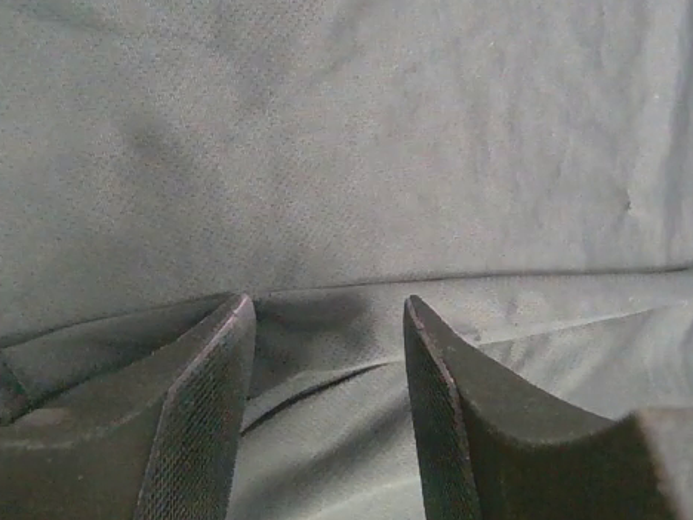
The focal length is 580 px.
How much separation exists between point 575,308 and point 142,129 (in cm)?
15.6

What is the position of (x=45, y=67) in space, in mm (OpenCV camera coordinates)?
(-63, -40, 120)

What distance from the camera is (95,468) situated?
6.1cm

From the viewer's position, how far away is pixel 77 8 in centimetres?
11.9

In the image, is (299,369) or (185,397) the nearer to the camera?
(185,397)

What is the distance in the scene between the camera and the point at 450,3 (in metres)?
0.16

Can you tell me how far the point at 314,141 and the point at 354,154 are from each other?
1.2 centimetres

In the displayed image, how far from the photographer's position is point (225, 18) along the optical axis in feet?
0.43

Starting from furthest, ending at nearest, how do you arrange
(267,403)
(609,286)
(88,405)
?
(609,286) > (267,403) > (88,405)

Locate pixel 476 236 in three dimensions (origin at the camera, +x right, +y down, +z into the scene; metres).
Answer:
(0.040, -0.007, 0.178)

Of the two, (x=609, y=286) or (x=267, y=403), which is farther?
(x=609, y=286)

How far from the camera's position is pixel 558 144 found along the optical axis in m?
0.18

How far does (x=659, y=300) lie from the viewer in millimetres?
228

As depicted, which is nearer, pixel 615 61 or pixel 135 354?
pixel 135 354

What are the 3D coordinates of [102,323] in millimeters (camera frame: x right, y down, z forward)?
(-59, 15, 140)

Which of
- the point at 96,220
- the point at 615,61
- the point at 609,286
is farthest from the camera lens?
the point at 609,286

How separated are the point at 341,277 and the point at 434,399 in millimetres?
69

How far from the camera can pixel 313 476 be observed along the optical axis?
174 mm

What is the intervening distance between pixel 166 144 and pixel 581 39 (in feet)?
0.43

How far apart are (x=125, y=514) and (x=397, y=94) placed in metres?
0.12

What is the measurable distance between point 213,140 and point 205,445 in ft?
0.23

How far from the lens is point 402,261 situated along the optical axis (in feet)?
0.56

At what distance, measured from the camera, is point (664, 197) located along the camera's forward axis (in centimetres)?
21.6
